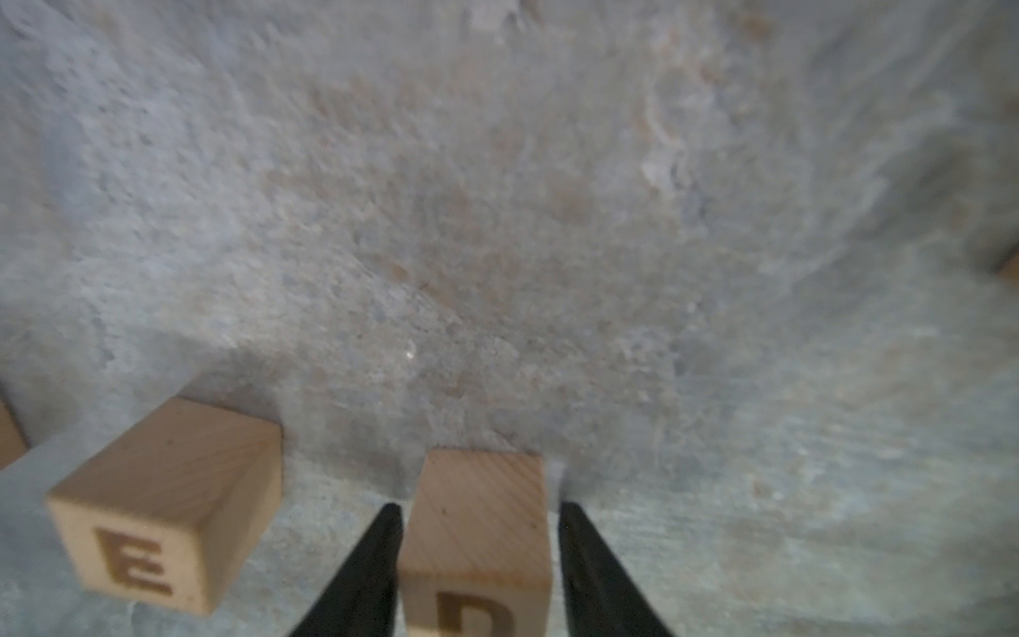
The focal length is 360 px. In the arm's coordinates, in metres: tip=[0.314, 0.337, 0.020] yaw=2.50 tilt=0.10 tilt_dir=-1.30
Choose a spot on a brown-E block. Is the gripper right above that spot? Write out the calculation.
Brown-E block: at (164, 509)
Spot straight below the gripper: (491, 521)
Error right in the image ≈ -0.064 m
Error up in the image ≈ 0.022 m
Image right, in the arm's axes = (cos(yaw), sin(yaw)) = (cos(2.50), sin(2.50)) = (-0.801, 0.598)
Image up, in the arm's axes = (-sin(yaw), cos(yaw)) = (-0.598, -0.801)
Move = error right × image right + error up × image up = -0.064 × (-0.801, 0.598) + 0.022 × (-0.598, -0.801) = (0.038, -0.056) m
New position = tip + move = (0.314, 0.337) + (0.038, -0.056) = (0.352, 0.281) m
Distance to move = √(0.038² + (-0.056)²) = 0.068 m
Lined up (within 0.02 m)? 0.068 ≥ 0.02, so no
